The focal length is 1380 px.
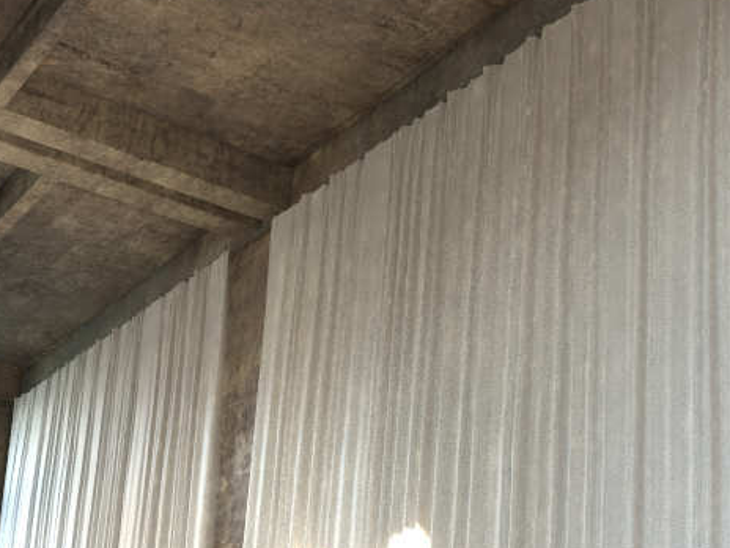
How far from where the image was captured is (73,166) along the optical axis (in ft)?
52.1

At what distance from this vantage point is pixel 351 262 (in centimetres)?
1448

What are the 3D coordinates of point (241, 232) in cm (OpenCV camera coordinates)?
(-149, -48, 1710)

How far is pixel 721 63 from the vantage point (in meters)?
10.6

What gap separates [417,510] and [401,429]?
955 millimetres

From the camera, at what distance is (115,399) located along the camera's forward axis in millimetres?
19223

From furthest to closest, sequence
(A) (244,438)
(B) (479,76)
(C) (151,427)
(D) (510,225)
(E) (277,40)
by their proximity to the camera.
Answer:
(C) (151,427), (A) (244,438), (E) (277,40), (B) (479,76), (D) (510,225)

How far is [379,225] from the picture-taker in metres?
14.2

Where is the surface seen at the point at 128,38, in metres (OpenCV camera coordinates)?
(-2.37, -2.31, 14.53)

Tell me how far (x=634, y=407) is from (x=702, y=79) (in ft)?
8.16

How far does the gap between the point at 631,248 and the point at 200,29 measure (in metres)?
5.53

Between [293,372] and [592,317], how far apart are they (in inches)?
189

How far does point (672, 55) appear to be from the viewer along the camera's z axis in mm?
11057

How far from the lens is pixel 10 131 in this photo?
15267mm

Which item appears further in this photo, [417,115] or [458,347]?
[417,115]

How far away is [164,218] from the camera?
59.5ft

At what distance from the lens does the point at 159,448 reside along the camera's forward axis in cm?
1741

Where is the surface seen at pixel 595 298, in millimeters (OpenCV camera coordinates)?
(1797, 196, 10921)

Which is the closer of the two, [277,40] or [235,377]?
[277,40]

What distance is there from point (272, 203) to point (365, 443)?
4.13 m

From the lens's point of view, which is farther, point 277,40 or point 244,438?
point 244,438

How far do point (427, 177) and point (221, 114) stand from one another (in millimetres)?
3100

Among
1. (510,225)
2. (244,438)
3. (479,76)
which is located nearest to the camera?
(510,225)
